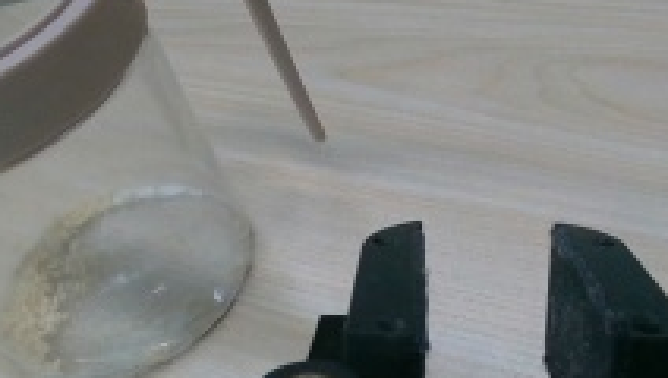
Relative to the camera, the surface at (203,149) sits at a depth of 19 cm.
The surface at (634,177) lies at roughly 20 cm from the camera.
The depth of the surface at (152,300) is 18 cm.
